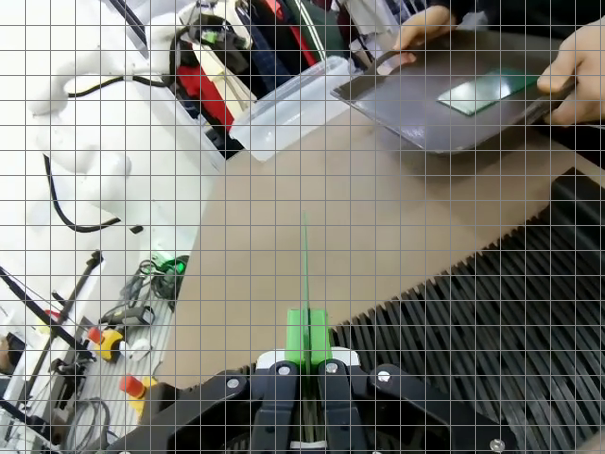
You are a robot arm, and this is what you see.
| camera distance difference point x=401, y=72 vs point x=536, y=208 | 25.1 centimetres |
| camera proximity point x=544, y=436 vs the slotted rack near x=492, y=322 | point x=544, y=436 |
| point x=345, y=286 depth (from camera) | 34.9 centimetres |
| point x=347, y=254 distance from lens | 38.5 centimetres |
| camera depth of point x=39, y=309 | 63.0 centimetres |
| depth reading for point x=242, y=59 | 175.1 centimetres |
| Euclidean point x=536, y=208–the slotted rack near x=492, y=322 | 13.5 centimetres |
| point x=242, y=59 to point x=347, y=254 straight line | 175.1 centimetres |
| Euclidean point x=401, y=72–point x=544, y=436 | 55.3 centimetres |
